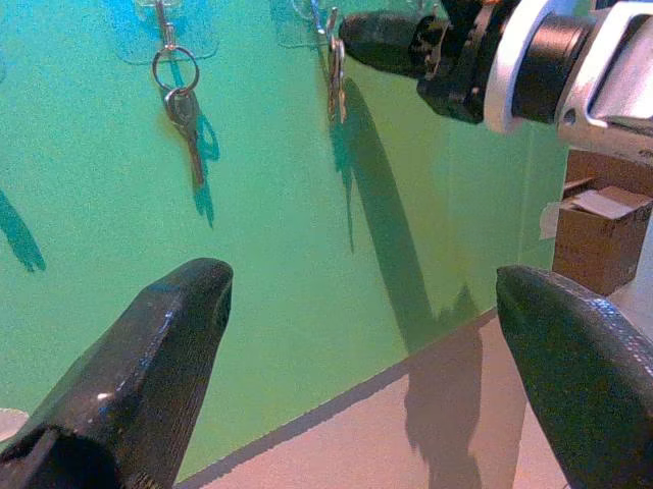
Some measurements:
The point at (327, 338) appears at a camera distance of 33.1 centimeters.
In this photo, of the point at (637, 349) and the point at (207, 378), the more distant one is the point at (207, 378).
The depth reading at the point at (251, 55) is 23.1 centimeters.
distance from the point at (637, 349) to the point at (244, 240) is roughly 22.3 centimeters
